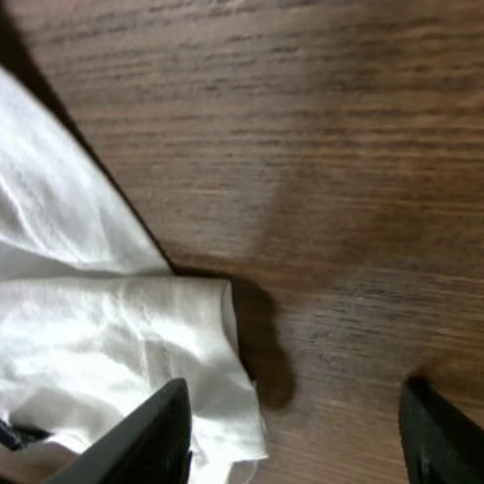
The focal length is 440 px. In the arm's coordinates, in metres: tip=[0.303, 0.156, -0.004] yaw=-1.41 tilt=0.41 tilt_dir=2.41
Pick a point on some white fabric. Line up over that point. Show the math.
White fabric: pixel (7, 195)
Spot straight below the gripper: (319, 365)
Offset right in the picture ≈ -0.072 m
Offset up in the picture ≈ 0.035 m
Picture right, in the arm's axes = (cos(yaw), sin(yaw)) = (cos(-1.41), sin(-1.41)) = (0.160, -0.987)
Picture up, in the arm's axes = (-sin(yaw), cos(yaw)) = (0.987, 0.160)
Move = offset right × picture right + offset up × picture up = -0.072 × (0.160, -0.987) + 0.035 × (0.987, 0.160) = (0.023, 0.077) m
Target = tip + move = (0.303, 0.156) + (0.023, 0.077) = (0.326, 0.233) m
Distance to move = √(0.023² + 0.077²) = 0.080 m
Lined up before moving (within 0.02 m)? 0.080 ≥ 0.02, so no
